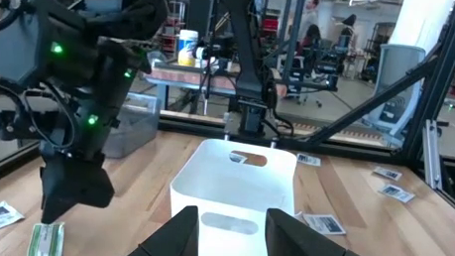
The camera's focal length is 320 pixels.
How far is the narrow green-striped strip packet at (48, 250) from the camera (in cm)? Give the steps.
Real size ≈ 3.7 cm
Opposite edges: (28, 249), (61, 252)
Size in pixels = √((61 − 28)² + (252 − 249)²) = 33 px
Distance = focal length × real size ÷ size in pixels = 320 × 3.7 ÷ 33 = 35.9 cm
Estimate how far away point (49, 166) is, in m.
0.307
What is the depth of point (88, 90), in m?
0.320
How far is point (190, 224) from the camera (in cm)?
8.9
